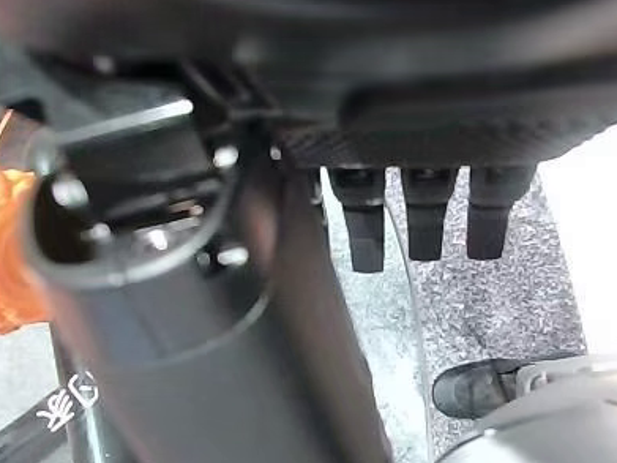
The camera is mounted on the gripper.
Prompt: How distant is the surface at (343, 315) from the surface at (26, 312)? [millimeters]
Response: Roughly 290mm in a straight line.

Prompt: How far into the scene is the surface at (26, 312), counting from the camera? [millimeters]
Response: Depth: 306mm.

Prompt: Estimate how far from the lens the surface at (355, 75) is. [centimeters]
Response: About 5.4cm.

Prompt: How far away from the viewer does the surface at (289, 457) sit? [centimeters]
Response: Looks like 6.6cm.

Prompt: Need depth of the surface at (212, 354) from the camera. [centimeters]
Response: Approximately 5.7cm.

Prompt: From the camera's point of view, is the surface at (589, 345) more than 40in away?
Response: no

